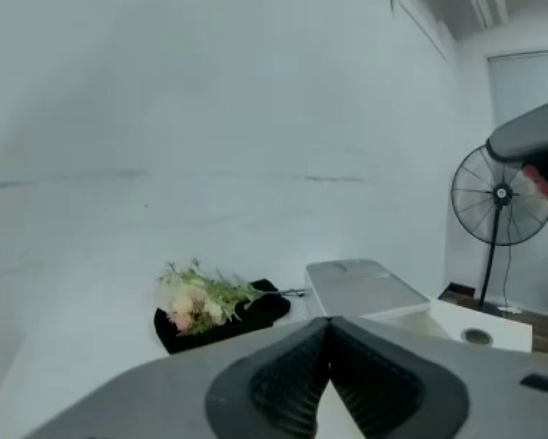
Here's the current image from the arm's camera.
Quick one: the standing fan at pixel (501, 205) nearer the lens than the spot at pixel (455, 95)? Yes
Compare the spot at pixel (508, 216) with the spot at pixel (246, 219): which one is closer to the camera? spot at pixel (246, 219)
At what distance from the camera does the spot at pixel (514, 275) appear in cm? No need to be exact. Digits only. 117
How far do you reckon the spot at pixel (508, 216) is from the standing fan at pixel (501, 205) in cm? No need to be exact. Digits only. 13
dist the spot at pixel (150, 79) to the spot at pixel (514, 275) in cm? No need to be exact. Digits only. 262
i need the depth for the spot at pixel (150, 79)
(in cm) No need to be exact. Digits only. 39
Which is closer to where the photo was taken from, the spot at pixel (412, 59) or the spot at pixel (232, 72)? spot at pixel (232, 72)
